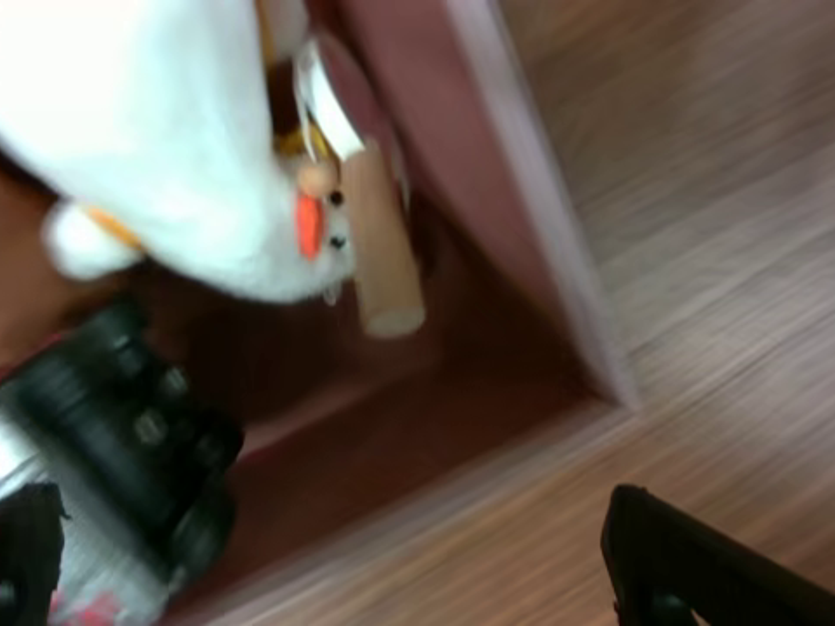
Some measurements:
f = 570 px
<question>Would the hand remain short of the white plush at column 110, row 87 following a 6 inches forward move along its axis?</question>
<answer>no</answer>
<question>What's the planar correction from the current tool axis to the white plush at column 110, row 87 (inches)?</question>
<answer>1.9 inches left and 2.5 inches up</answer>
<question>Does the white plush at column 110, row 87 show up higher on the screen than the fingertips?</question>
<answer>yes</answer>
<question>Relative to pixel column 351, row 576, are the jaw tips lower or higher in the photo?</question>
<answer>higher</answer>
